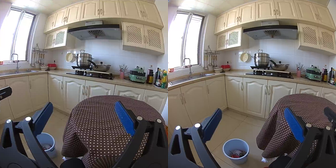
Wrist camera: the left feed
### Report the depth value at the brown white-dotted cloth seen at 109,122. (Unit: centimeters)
31.6 cm.

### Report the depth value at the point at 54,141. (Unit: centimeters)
56.8 cm.

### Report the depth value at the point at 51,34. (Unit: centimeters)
158.2 cm.

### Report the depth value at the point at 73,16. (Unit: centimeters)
111.1 cm.

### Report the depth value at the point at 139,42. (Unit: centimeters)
85.6 cm.

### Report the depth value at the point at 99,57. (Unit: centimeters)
149.1 cm.

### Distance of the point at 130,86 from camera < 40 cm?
Nope.

